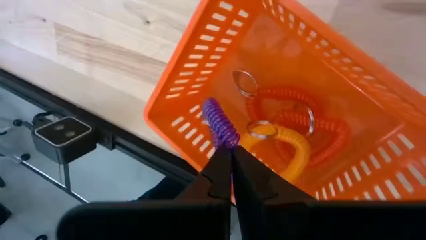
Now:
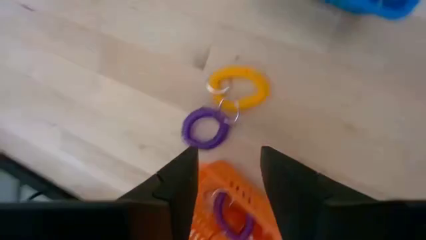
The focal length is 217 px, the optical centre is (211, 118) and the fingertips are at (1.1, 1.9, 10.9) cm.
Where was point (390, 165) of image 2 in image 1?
out of view
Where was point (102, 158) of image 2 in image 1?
[105, 53]
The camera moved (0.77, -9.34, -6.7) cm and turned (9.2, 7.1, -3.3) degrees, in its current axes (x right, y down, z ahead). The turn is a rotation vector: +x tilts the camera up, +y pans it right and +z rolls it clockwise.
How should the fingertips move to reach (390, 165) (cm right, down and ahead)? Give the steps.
In image 1: out of view, so can't triangulate
Depth ≈ 18.6 cm
Right of the camera ≈ 15.5 cm
Down from the camera ≈ 4.0 cm
Offset = (right, down, depth) − fingertips = (15.5, 4.0, 18.6) − (1.1, 1.9, 10.9) = (14.4, 2.1, 7.7) cm
Would the fingertips close on that exact spot? no
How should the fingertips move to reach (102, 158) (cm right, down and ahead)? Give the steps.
In image 1: (105, 53)
Lens distortion: small
With the camera's turn undone = (105, 53) rotated by (-9.2, -7.1, 3.3) degrees = (77, 80)
Shift in y = 80 − 158 = -78 px
Pixels from centre = 80 − 118 = -38 px
Depth = (focal length × move down − pixels from centre × move ahead) ÷ shift = (217 × (-9.34) − (-38) × (-6.7)) ÷ (-78) = (-2026.78 − 254.6) ÷ (-78) = -2281.38 ÷ (-78) = 29.2 cm
Right of the camera = (x − centre x) × depth ÷ focal length = (102 − 211) × 29.2 ÷ 217 = -14.7 cm
Down from the camera = (y − centre y) × depth ÷ focal length = (158 − 118) × 29.2 ÷ 217 = 5.4 cm
Offset = (right, down, depth) − fingertips = (-14.7, 5.4, 29.2) − (1.1, 1.9, 10.9) = (-15.8, 3.5, 18.3) cm
Would the fingertips close on that exact spot? no
